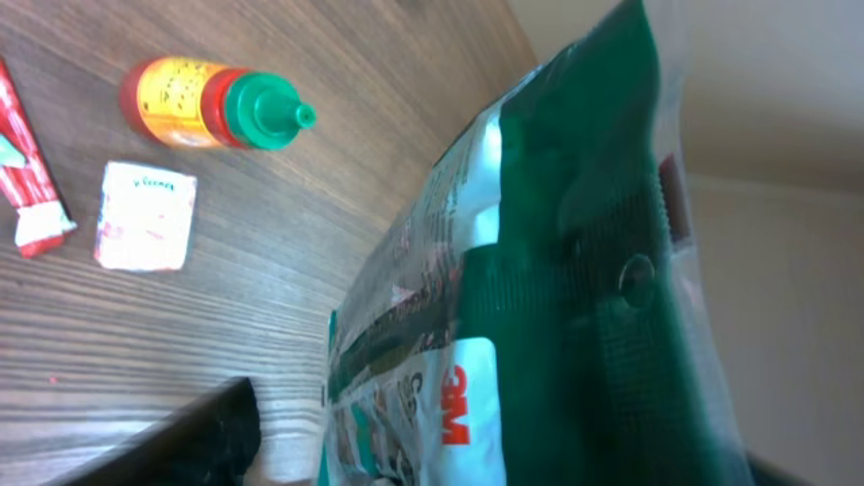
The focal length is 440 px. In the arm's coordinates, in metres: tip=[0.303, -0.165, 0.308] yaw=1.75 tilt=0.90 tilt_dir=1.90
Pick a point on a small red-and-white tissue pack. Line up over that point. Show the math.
Small red-and-white tissue pack: at (149, 193)
Going straight down, the gripper lands at: (52, 192)
Error right in the image ≈ 0.050 m
Error up in the image ≈ -0.008 m
Image right, in the arm's axes = (cos(yaw), sin(yaw)) = (cos(1.75), sin(1.75)) = (-0.178, 0.984)
Image up, in the arm's axes = (-sin(yaw), cos(yaw)) = (-0.984, -0.178)
Move = error right · image right + error up · image up = 0.050 · (-0.178, 0.984) + (-0.008) · (-0.984, -0.178) = (-0.001, 0.051) m
Target = tip + move = (0.303, -0.165) + (-0.001, 0.051) = (0.302, -0.114) m
Distance to move = √((-0.001)² + 0.051²) = 0.051 m
Lined up to begin with (within 0.02 m)? 0.051 ≥ 0.02, so no
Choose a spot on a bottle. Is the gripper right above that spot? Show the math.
Bottle: at (199, 103)
Going straight down, the gripper lands at: (52, 192)
Error right in the image ≈ 0.055 m
Error up in the image ≈ 0.055 m
Image right, in the arm's axes = (cos(yaw), sin(yaw)) = (cos(1.75), sin(1.75)) = (-0.178, 0.984)
Image up, in the arm's axes = (-sin(yaw), cos(yaw)) = (-0.984, -0.178)
Move = error right · image right + error up · image up = 0.055 · (-0.178, 0.984) + 0.055 · (-0.984, -0.178) = (-0.064, 0.044) m
Target = tip + move = (0.303, -0.165) + (-0.064, 0.044) = (0.239, -0.121) m
Distance to move = √((-0.064)² + 0.044²) = 0.078 m
Lined up (within 0.02 m)? 0.078 ≥ 0.02, so no
